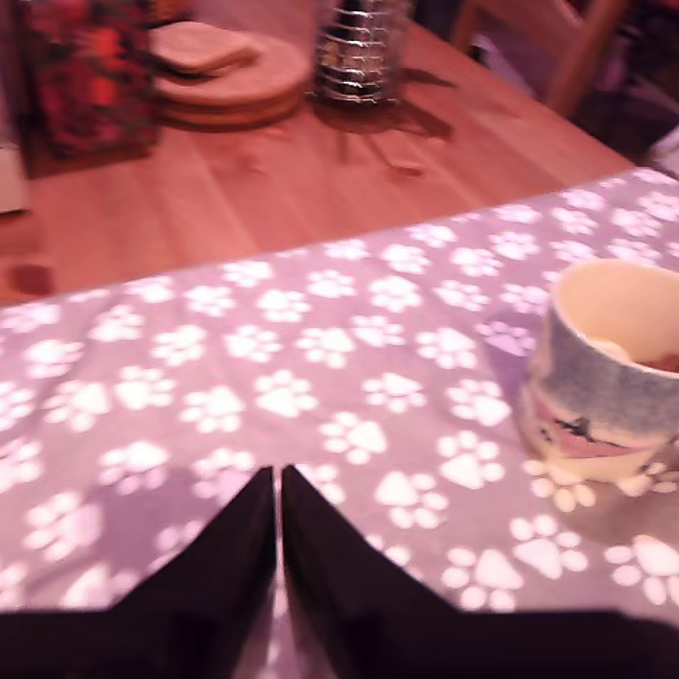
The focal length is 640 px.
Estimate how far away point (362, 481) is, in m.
0.310
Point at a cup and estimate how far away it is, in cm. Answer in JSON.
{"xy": [596, 410], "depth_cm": 28.7}
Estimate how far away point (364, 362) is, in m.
0.370
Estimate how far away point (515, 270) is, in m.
0.440
